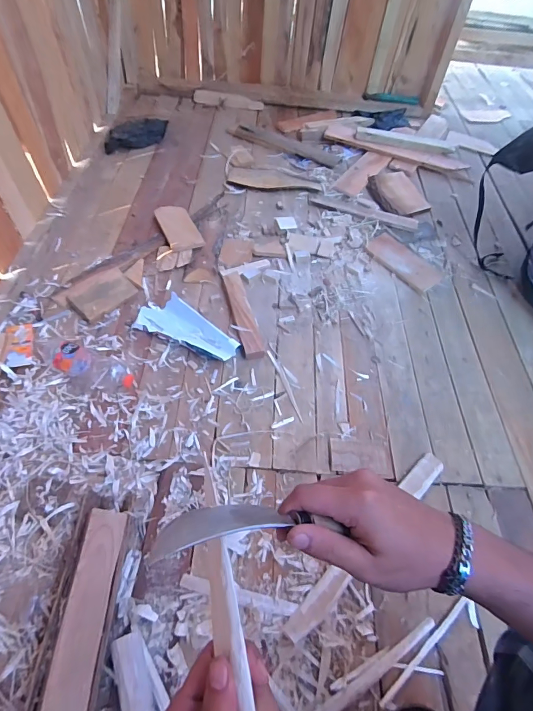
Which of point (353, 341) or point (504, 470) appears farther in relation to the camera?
point (353, 341)

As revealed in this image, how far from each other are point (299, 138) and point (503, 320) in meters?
1.085

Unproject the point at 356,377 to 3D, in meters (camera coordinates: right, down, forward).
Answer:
(0.215, 0.052, 0.969)

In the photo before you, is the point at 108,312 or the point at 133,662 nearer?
the point at 133,662

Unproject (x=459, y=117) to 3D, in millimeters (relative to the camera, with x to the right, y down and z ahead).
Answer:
(889, -1095, 1856)

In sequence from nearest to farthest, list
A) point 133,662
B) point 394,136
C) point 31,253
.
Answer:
point 133,662 → point 31,253 → point 394,136

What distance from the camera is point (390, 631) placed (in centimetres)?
66.5

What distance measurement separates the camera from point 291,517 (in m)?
0.281

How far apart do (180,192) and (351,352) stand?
81.5cm

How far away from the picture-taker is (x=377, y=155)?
1.569m

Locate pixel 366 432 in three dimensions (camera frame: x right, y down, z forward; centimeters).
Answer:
(22.0, 16.9, 88.4)

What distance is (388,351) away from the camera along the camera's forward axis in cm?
102.8

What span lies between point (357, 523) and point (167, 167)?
4.806 ft

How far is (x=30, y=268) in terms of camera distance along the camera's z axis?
3.438 ft

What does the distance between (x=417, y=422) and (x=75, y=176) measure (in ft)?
4.192

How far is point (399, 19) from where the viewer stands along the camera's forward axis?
5.314 ft

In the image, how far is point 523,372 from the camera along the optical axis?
1019 millimetres

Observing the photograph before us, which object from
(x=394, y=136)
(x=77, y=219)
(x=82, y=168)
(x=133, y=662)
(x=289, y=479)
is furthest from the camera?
(x=394, y=136)

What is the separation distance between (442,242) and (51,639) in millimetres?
1377

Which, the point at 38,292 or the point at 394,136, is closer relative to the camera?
the point at 38,292

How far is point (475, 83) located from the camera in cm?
218.8

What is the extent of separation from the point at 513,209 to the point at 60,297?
4.894ft

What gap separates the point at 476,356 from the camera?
1.036 m
